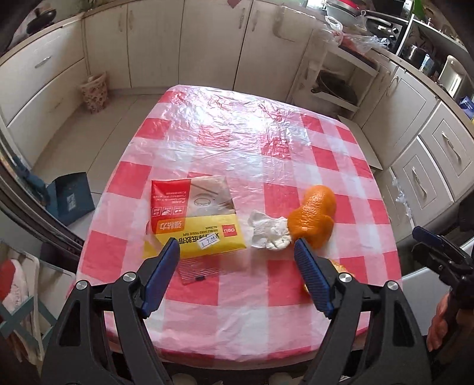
Width-wise, the crumpled white tissue comes in at 37 millimeters.
Between the red-checked table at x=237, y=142 and the large orange peel, the object deeper in the scene is the red-checked table.
Of the crumpled white tissue and the patterned basket, the more remote from the camera is the patterned basket.
